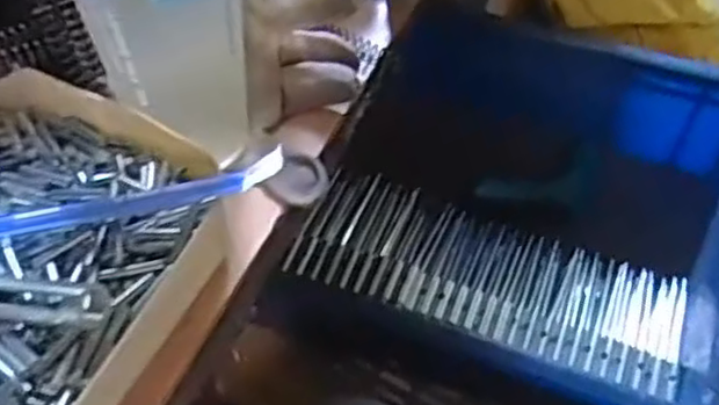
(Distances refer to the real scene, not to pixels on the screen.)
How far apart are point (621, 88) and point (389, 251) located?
25.4cm

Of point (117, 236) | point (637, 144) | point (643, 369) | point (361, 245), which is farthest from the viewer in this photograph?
point (637, 144)

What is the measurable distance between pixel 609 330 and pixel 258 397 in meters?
0.45

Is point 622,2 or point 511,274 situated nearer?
point 511,274

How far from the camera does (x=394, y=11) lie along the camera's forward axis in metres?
0.49

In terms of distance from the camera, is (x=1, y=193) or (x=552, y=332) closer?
(x=1, y=193)

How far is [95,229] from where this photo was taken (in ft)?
1.20

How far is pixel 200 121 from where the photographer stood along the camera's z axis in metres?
0.42

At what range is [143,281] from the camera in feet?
1.13

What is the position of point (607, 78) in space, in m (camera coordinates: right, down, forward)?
(0.219, -0.110, 0.681)

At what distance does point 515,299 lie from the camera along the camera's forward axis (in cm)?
64.7

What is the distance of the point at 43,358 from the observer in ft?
1.07

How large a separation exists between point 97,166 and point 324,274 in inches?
11.05

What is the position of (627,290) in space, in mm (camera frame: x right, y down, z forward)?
(227, 75, 654)

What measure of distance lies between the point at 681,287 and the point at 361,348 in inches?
11.13

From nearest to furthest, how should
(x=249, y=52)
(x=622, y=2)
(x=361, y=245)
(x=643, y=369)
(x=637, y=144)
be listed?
(x=249, y=52) → (x=643, y=369) → (x=361, y=245) → (x=637, y=144) → (x=622, y=2)

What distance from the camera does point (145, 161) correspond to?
0.38 meters

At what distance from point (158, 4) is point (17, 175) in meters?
0.13

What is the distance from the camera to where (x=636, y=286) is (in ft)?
2.16

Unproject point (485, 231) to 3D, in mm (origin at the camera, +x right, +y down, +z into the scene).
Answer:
(112, 26, 694)

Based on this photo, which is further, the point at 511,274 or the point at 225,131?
the point at 511,274

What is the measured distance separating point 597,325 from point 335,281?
0.700 feet

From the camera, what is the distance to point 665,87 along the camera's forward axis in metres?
0.68
